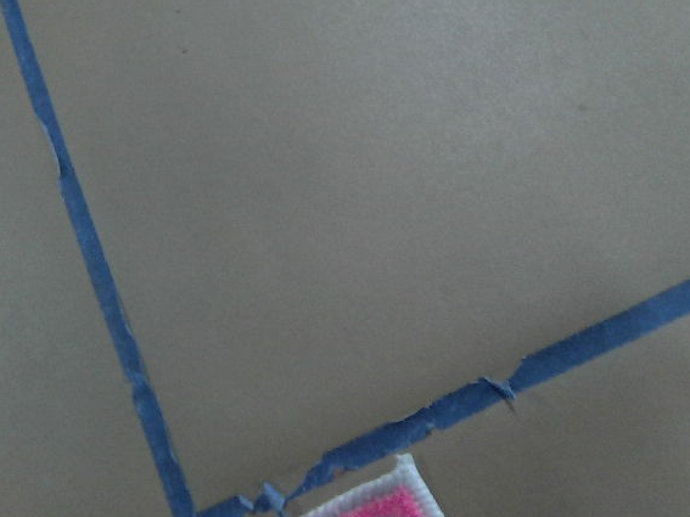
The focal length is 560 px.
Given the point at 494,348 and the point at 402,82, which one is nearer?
the point at 494,348

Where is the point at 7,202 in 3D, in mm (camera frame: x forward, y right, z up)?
(268, -160, 27)

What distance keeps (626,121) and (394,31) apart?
98 mm

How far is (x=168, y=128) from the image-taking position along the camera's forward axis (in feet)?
0.831

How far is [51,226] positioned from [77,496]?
0.388 feet

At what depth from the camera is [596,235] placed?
0.201 meters

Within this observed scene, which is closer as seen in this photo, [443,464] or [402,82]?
[443,464]

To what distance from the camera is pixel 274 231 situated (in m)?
0.232

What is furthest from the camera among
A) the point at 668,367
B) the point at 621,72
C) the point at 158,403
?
the point at 158,403

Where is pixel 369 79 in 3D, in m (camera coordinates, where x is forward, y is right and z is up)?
(0.233, 0.010, 0.075)

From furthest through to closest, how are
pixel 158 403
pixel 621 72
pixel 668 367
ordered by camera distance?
pixel 158 403 → pixel 621 72 → pixel 668 367

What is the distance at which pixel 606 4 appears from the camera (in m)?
0.214

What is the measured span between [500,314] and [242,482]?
0.117 meters

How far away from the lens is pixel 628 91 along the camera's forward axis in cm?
20.7

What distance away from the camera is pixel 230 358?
0.227 m

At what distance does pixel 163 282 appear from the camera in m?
0.240

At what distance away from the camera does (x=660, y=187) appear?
19.8 centimetres

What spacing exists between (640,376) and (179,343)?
17.4 cm

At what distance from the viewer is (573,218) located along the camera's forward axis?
8.02 inches

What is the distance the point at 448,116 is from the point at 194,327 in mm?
134

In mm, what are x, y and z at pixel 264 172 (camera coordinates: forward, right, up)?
(238, -34, 37)

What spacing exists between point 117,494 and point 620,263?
213 mm
